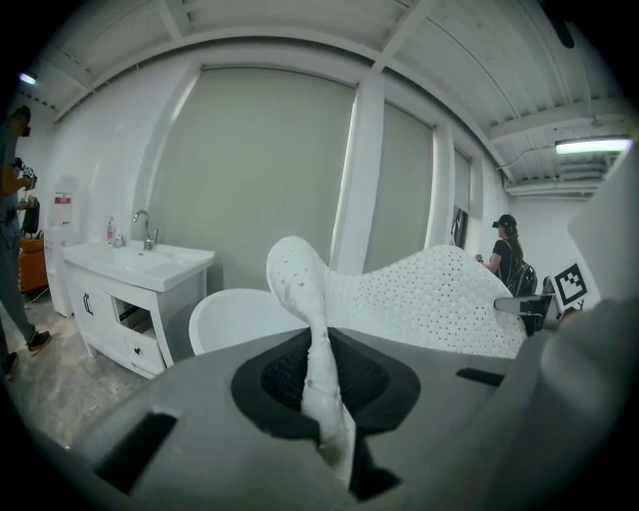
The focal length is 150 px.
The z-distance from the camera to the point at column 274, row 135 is 94.5 cm.
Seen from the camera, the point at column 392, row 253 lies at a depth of 132.7 cm.
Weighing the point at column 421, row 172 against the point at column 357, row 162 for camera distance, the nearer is the point at column 357, row 162.
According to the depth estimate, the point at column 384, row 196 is 122.5 cm from the camera.
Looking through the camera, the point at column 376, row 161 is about 100.3 cm away.
